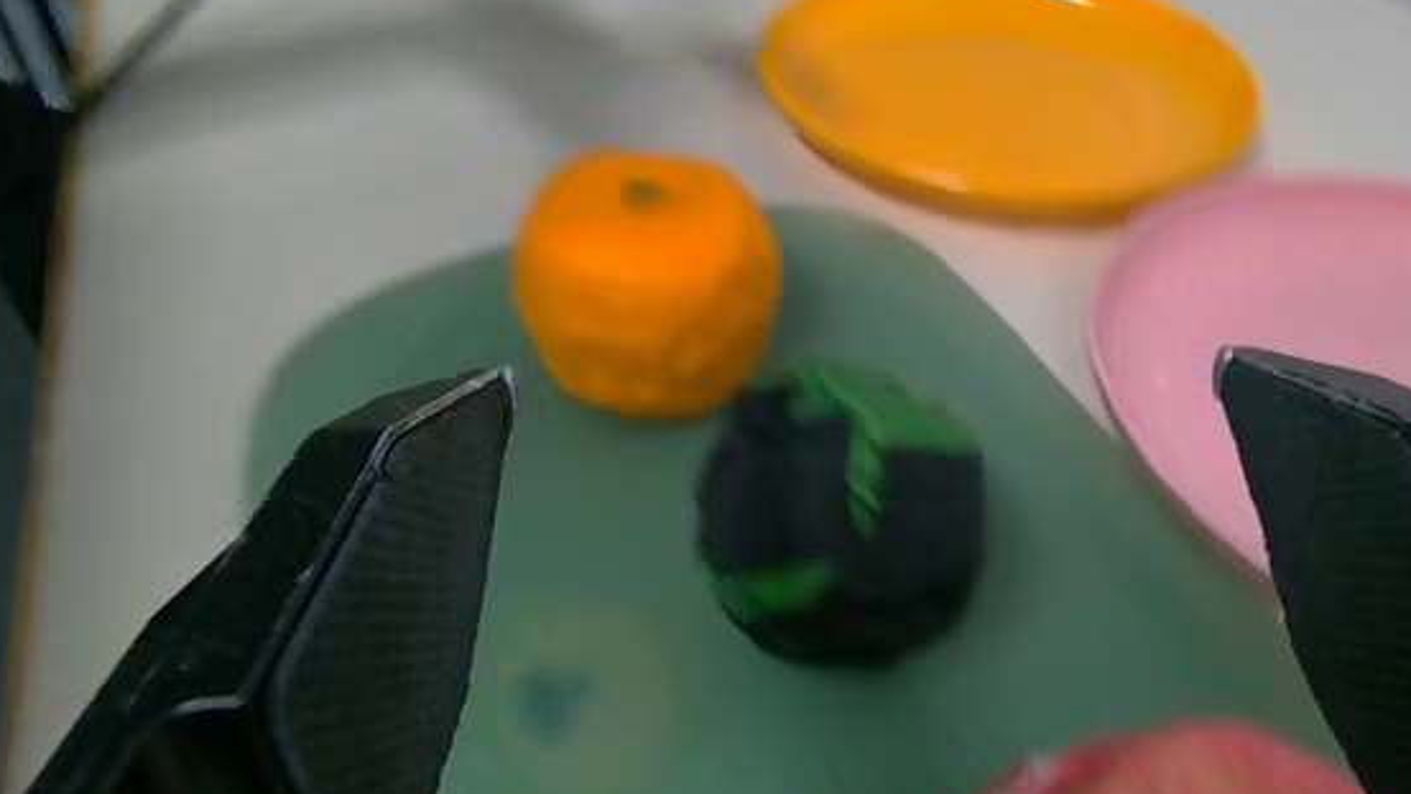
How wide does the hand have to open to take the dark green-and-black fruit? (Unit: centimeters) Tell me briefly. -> Looks like 6 cm.
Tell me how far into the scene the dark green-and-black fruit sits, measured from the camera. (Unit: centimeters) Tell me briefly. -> The camera is 20 cm from the dark green-and-black fruit.
